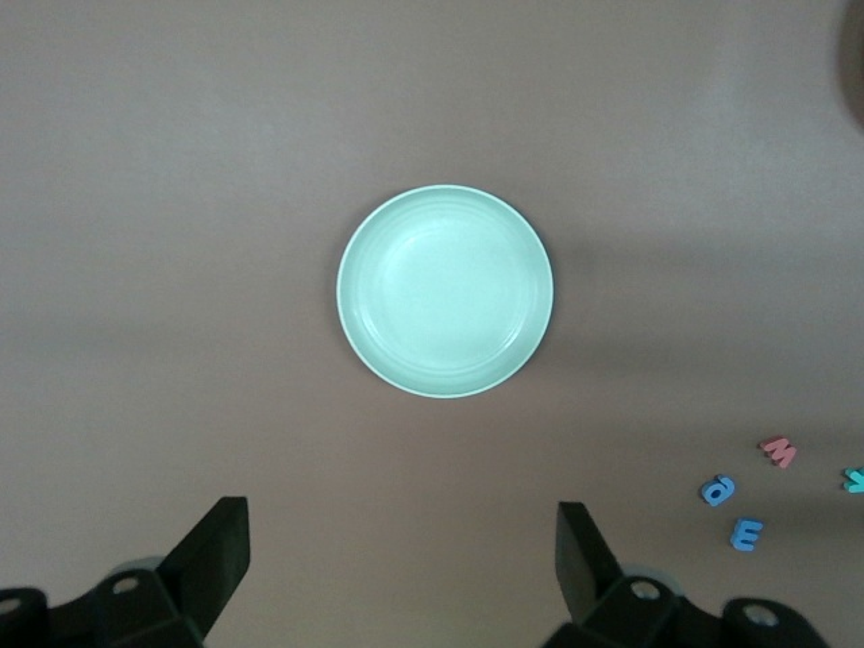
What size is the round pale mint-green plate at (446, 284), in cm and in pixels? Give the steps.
True size ≈ 19.9 cm
Edges: (338, 291), (552, 291)
Size in pixels = 552 - 338 = 214 px
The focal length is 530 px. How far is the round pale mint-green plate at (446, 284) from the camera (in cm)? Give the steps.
Depth = focal length · true size / size in pixels = 530 · 19.9 / 214 = 49.3 cm
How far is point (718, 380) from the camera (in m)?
0.53
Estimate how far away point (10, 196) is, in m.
0.48
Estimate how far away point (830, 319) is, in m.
0.52
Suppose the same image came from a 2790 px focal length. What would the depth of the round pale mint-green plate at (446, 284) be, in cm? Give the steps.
Depth = focal length · true size / size in pixels = 2790 · 19.9 / 214 = 259.4 cm
